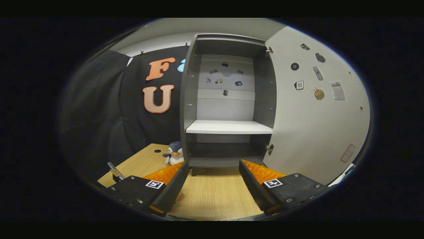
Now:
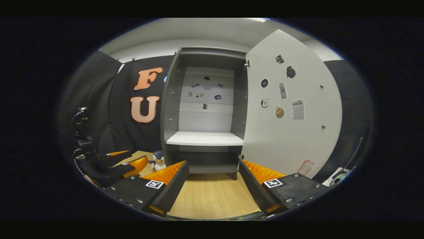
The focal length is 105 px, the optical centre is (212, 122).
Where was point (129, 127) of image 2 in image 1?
[141, 118]
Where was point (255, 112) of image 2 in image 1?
[288, 96]
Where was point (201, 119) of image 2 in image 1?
[222, 106]
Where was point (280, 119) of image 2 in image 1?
[321, 101]
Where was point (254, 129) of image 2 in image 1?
[286, 114]
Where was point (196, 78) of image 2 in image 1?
[214, 65]
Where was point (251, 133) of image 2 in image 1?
[283, 119]
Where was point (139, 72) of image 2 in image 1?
[150, 63]
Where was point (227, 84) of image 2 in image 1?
[247, 71]
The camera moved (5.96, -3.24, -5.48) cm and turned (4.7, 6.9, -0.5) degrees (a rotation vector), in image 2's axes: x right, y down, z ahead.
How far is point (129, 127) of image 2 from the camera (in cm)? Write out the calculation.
Same point in image 1: (141, 118)
Lens distortion: too large to triangulate
Depth ≈ 81.0 cm
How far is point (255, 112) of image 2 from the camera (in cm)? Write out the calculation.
Same point in image 1: (288, 96)
Lens distortion: too large to triangulate
Depth ≈ 38.4 cm
